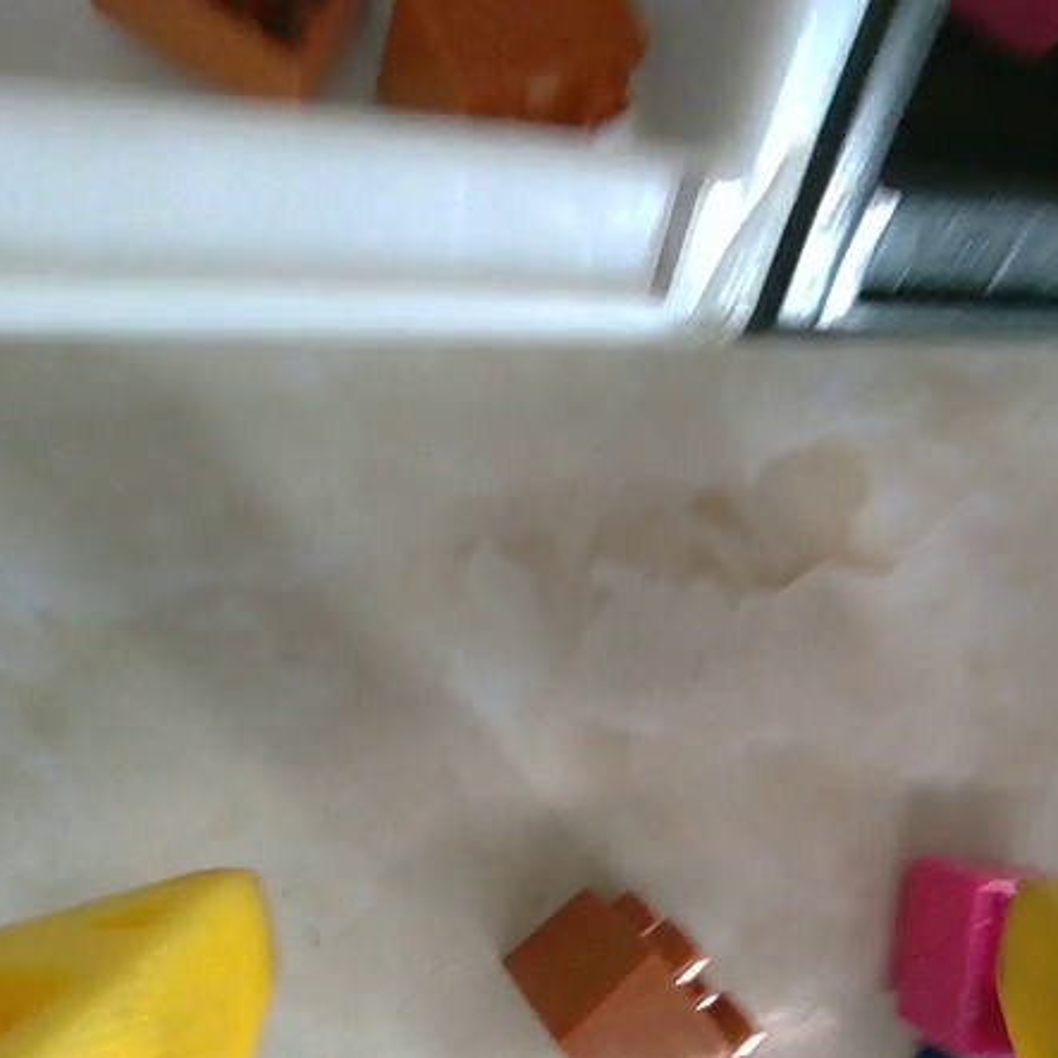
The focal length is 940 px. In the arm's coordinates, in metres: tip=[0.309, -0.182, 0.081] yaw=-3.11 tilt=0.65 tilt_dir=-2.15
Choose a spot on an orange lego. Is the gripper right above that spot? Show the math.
Orange lego: pixel (610, 973)
Spot straight below the gripper: (471, 809)
Gap right in the picture ≈ 0.013 m
Gap up in the picture ≈ -0.019 m
Picture right, in the arm's axes = (cos(yaw), sin(yaw)) = (cos(-3.11), sin(-3.11)) = (-1.000, -0.032)
Picture up, in the arm's axes = (-sin(yaw), cos(yaw)) = (0.032, -1.000)
Move = gap right * picture right + gap up * picture up = 0.013 * (-1.000, -0.032) + (-0.019) * (0.032, -1.000) = (-0.014, 0.019) m
New position = tip + move = (0.309, -0.182) + (-0.014, 0.019) = (0.295, -0.163) m
Distance to move = sqrt((-0.014)^2 + 0.019^2) = 0.024 m
Lined up (within 0.02 m)? 0.024 >= 0.02, so no
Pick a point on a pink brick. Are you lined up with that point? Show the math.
Pink brick: pixel (956, 901)
Spot straight below the gripper: (471, 809)
Gap right in the picture ≈ 0.085 m
Gap up in the picture ≈ -0.019 m
Picture right, in the arm's axes = (cos(yaw), sin(yaw)) = (cos(-3.11), sin(-3.11)) = (-1.000, -0.032)
Picture up, in the arm's axes = (-sin(yaw), cos(yaw)) = (0.032, -1.000)
Move = gap right * picture right + gap up * picture up = 0.085 * (-1.000, -0.032) + (-0.019) * (0.032, -1.000) = (-0.086, 0.016) m
New position = tip + move = (0.309, -0.182) + (-0.086, 0.016) = (0.223, -0.166) m
Distance to move = sqrt((-0.086)^2 + 0.016^2) = 0.087 m
Lined up (within 0.02 m)? 0.087 >= 0.02, so no
